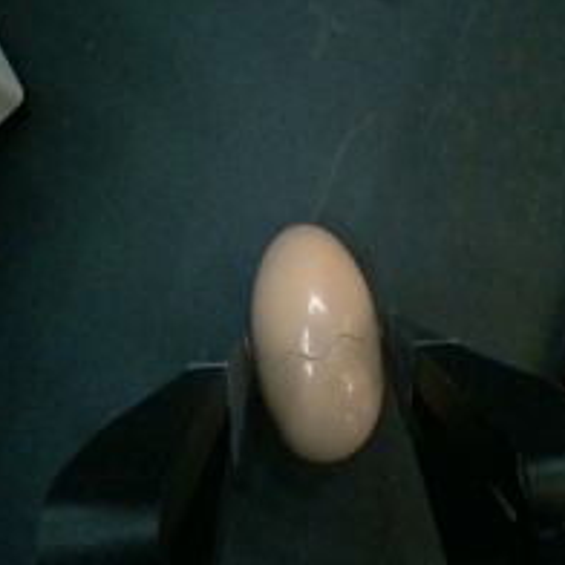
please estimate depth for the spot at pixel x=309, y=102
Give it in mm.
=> around 169 millimetres
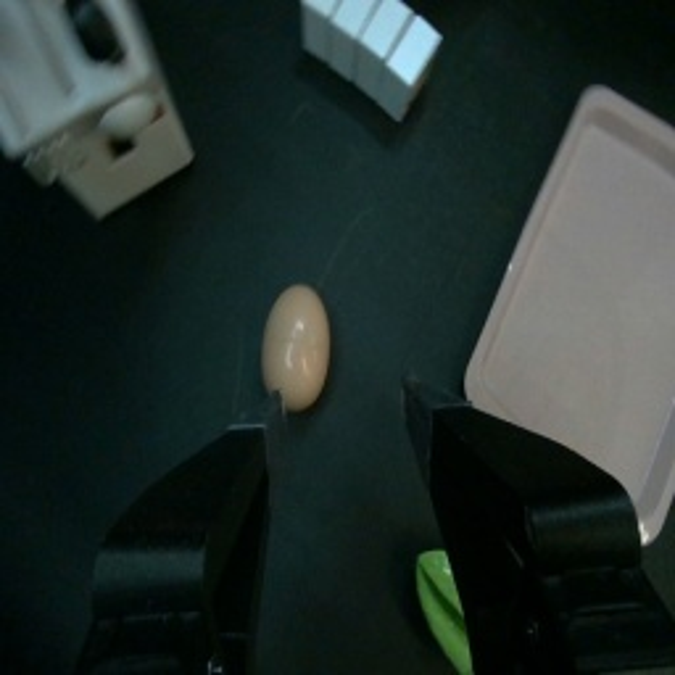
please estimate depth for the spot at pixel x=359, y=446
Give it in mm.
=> around 265 millimetres
